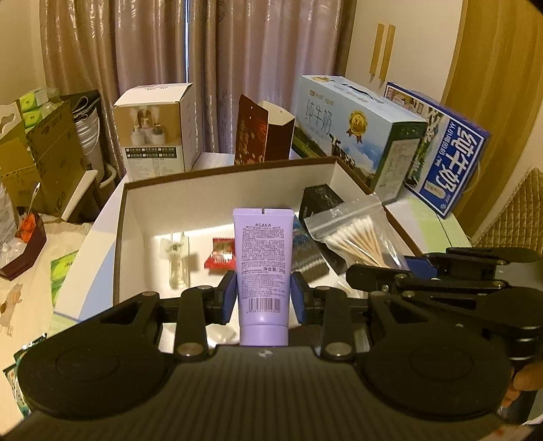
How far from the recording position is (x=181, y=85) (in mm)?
416

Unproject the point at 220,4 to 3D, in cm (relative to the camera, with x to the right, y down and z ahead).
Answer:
(-19.2, -90.1, 77.9)

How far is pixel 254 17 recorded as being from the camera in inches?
32.73

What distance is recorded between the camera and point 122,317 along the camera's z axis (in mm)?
75

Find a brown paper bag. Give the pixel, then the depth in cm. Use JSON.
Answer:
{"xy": [261, 132], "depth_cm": 41.6}

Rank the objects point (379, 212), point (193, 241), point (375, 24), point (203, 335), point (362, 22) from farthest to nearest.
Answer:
1. point (362, 22)
2. point (375, 24)
3. point (193, 241)
4. point (379, 212)
5. point (203, 335)

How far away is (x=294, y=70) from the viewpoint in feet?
3.45

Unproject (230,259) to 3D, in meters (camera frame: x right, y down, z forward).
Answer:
(-0.048, 0.059, 0.343)

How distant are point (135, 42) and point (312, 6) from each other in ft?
2.63

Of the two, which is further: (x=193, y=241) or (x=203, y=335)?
(x=193, y=241)

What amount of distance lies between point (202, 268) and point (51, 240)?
2.361ft

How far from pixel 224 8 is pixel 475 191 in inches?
47.79

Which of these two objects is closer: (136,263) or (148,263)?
(136,263)

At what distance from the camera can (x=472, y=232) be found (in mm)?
795

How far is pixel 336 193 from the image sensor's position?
1.355 ft

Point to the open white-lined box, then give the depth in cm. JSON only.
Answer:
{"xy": [224, 171], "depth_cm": 34.7}

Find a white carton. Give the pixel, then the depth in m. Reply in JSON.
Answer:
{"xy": [156, 129], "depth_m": 0.381}

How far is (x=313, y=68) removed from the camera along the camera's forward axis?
1.04m

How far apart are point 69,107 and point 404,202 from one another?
4.253 ft

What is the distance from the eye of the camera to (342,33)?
2.986 feet

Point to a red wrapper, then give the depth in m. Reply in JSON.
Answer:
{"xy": [221, 254], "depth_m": 0.347}

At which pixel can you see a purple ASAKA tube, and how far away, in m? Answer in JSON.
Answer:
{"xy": [263, 258], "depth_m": 0.154}

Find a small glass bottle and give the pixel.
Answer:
(178, 260)
